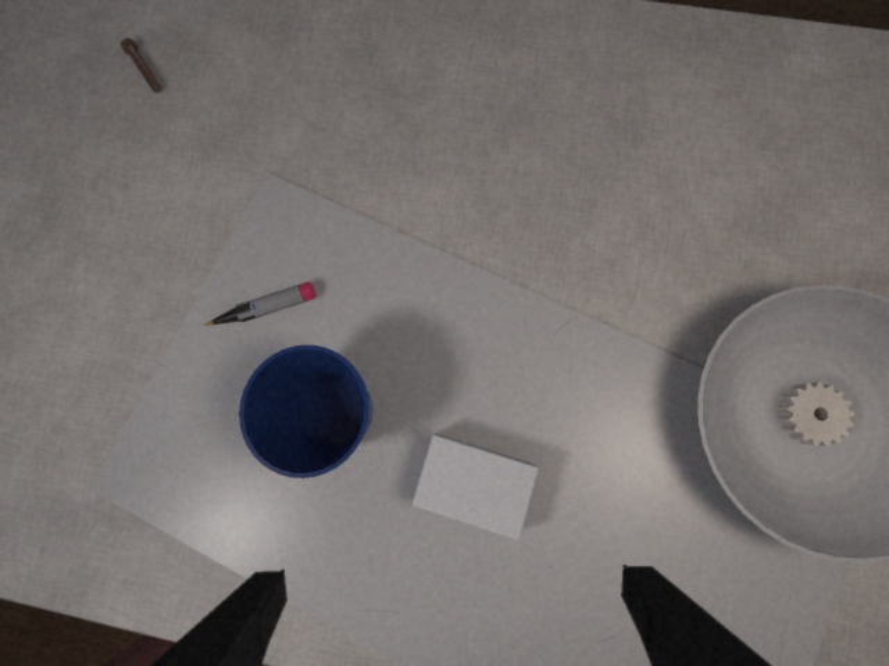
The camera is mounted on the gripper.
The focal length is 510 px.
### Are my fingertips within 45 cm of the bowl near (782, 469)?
Yes

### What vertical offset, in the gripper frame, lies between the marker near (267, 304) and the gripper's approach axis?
Up by 3.6 cm

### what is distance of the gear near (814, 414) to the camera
Approximately 36.4 cm

